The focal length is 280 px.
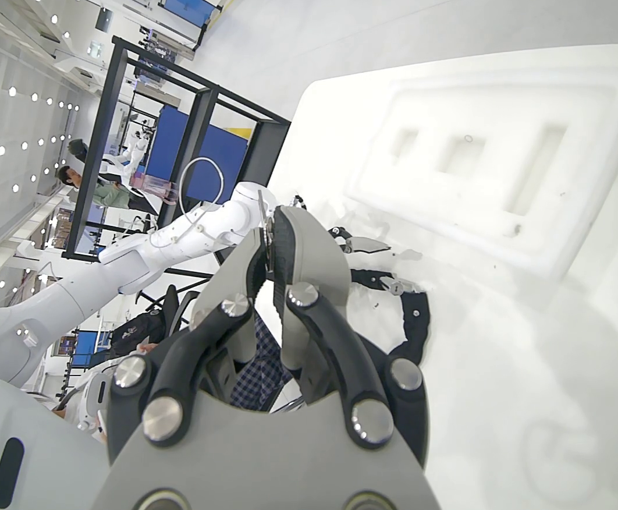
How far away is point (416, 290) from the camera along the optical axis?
1.350 feet

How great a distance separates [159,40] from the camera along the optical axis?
432.7 cm

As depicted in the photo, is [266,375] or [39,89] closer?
[266,375]

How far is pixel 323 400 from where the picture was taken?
6.7 cm

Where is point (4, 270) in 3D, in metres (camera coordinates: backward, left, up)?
(-4.360, 5.662, -0.344)

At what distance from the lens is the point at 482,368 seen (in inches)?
13.38

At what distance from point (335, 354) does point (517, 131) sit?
14.50 inches

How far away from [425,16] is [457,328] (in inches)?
58.93

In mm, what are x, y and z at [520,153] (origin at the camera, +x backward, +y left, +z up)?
(-308, -233, 111)

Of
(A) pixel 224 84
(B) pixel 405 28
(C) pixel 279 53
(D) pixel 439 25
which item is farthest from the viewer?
(A) pixel 224 84

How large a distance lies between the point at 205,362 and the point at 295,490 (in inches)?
1.39

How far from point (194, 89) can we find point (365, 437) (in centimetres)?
138.0

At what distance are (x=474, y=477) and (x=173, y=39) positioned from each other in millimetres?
6253

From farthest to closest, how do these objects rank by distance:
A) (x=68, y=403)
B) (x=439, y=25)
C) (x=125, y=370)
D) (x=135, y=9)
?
(x=135, y=9), (x=439, y=25), (x=68, y=403), (x=125, y=370)

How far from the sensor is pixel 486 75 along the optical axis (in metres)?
0.340

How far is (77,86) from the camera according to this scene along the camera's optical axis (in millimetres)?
4737

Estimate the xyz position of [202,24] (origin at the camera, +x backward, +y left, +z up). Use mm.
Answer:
(-4316, 1926, 4181)

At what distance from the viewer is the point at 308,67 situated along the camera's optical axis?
1.845 m

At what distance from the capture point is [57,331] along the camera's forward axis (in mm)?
420

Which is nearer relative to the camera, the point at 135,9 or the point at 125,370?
the point at 125,370

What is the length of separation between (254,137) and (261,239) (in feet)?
4.659

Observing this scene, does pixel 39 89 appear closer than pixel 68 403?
No

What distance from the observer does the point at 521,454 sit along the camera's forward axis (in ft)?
0.982
